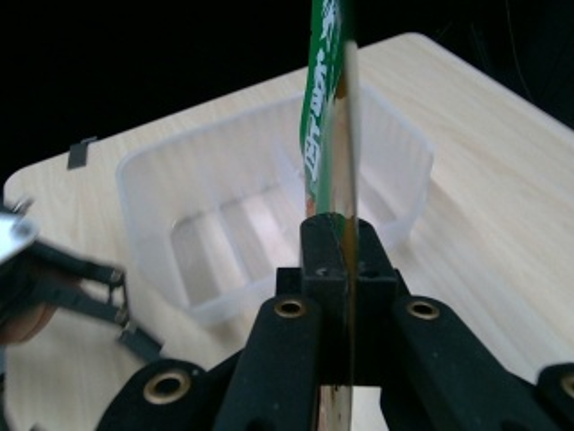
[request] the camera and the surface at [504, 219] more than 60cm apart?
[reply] No.
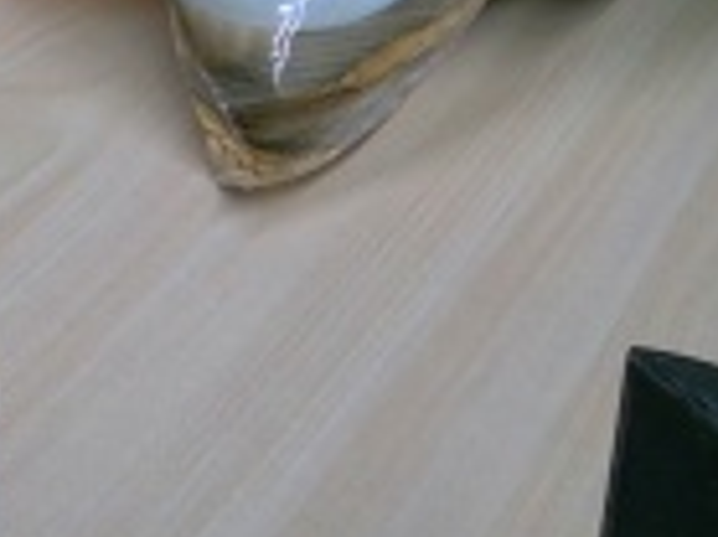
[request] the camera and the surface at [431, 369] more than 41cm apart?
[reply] No.
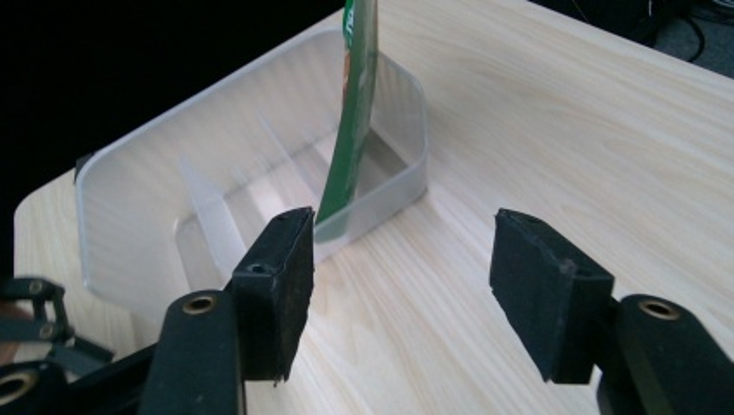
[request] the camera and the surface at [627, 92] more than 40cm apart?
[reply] No.
